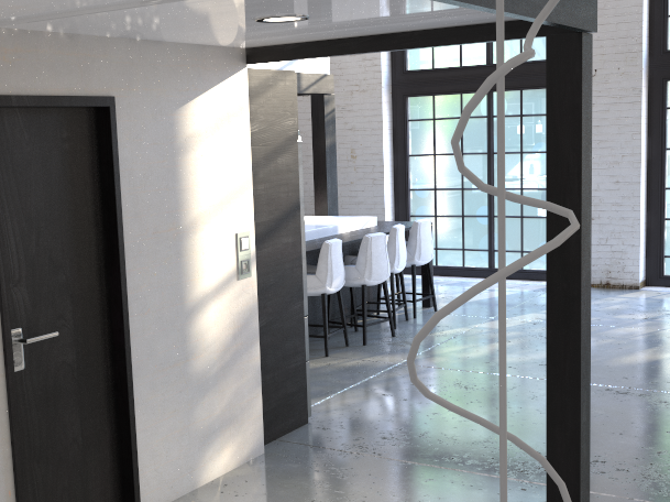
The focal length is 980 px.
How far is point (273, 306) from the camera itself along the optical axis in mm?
5760

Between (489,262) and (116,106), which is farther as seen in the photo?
(489,262)

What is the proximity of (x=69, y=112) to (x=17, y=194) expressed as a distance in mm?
476

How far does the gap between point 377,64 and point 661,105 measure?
3287 mm

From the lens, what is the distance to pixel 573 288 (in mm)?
4438

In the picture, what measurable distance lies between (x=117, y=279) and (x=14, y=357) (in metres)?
0.66

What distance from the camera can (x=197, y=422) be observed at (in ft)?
16.5

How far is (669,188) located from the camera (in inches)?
424

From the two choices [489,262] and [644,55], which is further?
[489,262]

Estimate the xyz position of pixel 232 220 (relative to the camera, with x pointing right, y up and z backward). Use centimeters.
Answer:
(-55, 16, -525)

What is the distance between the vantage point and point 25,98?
3.94 m

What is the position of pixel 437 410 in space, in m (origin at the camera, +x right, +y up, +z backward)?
(0.66, -1.03, -6.37)

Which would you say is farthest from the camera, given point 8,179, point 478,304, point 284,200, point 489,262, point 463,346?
point 489,262

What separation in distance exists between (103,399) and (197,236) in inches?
38.8

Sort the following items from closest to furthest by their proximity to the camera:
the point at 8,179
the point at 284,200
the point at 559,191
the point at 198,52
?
the point at 8,179
the point at 559,191
the point at 198,52
the point at 284,200

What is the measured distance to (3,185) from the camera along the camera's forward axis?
155 inches

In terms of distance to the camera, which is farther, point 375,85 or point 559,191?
point 375,85

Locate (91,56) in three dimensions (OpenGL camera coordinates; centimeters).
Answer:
(-108, 86, -428)

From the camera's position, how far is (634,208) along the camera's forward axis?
1066 centimetres

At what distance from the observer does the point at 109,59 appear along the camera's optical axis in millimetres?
4382

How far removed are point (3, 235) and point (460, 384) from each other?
3.92 metres

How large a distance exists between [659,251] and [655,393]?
14.8 feet

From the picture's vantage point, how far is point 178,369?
4880mm
